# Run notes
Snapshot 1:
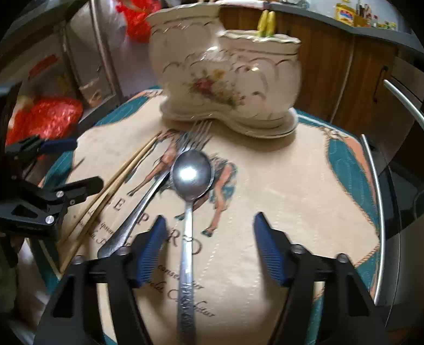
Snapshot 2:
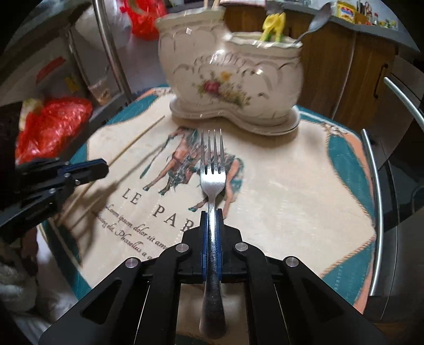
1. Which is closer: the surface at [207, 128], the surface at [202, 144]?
the surface at [202, 144]
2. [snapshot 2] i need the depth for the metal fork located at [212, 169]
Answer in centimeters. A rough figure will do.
16 cm
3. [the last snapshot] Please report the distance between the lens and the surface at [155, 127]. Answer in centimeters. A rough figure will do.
23 cm
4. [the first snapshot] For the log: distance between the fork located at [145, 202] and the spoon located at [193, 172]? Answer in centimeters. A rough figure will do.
5 cm
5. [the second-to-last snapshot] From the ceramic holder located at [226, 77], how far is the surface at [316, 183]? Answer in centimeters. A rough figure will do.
13 cm
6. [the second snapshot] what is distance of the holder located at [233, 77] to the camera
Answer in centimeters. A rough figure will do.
14 cm
